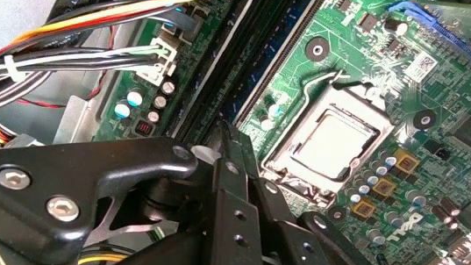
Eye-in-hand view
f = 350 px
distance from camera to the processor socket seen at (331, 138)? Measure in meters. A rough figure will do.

Roughly 0.19 m.

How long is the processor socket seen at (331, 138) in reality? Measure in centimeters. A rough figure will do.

Somewhere around 7 cm.

